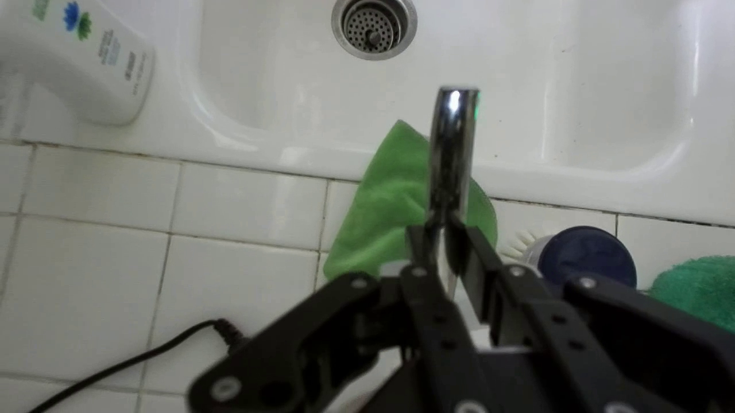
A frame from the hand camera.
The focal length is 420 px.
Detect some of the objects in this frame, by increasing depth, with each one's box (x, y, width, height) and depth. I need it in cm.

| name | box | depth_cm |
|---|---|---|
| white soap bottle | [0, 0, 154, 124] | 27.4 |
| green cloth | [648, 256, 87, 77] | 28.2 |
| green cloth | [323, 120, 174, 160] | 30.4 |
| white sink | [78, 0, 657, 224] | 42.8 |

